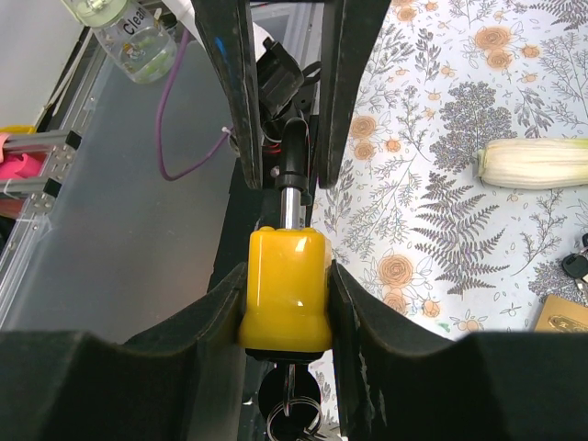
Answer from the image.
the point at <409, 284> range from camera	0.413 meters
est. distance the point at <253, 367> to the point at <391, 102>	0.404 meters
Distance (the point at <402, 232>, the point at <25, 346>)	0.434 meters
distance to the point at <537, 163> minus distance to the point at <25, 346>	0.345 meters
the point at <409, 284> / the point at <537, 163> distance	0.187 meters
